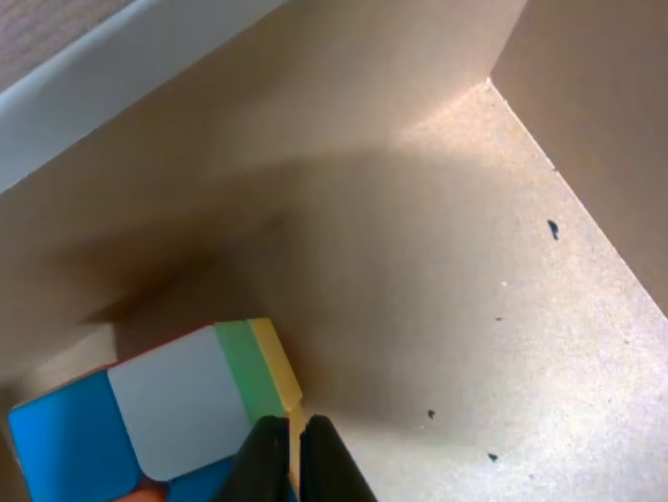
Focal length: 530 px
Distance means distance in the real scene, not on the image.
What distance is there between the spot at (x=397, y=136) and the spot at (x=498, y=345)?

6.4 cm

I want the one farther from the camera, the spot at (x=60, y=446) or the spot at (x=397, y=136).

the spot at (x=397, y=136)

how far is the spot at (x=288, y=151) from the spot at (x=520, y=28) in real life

6.1 cm

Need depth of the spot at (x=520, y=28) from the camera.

12.5 cm

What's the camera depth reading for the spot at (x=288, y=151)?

11.7 cm

